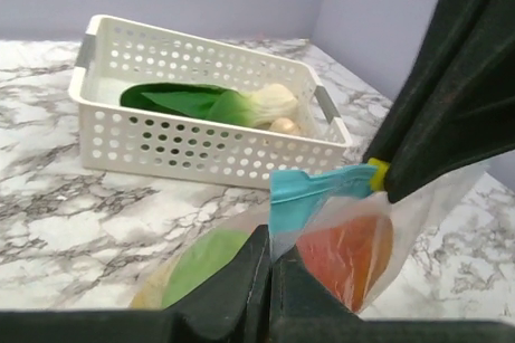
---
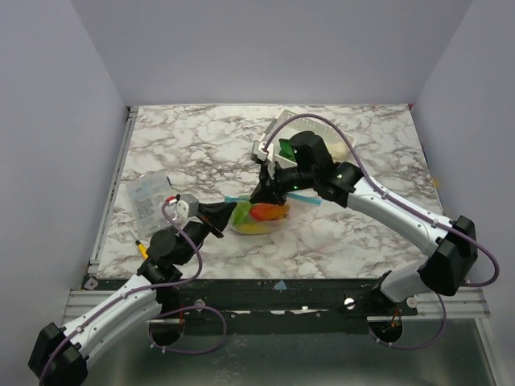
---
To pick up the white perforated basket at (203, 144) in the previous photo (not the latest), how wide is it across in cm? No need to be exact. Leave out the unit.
28
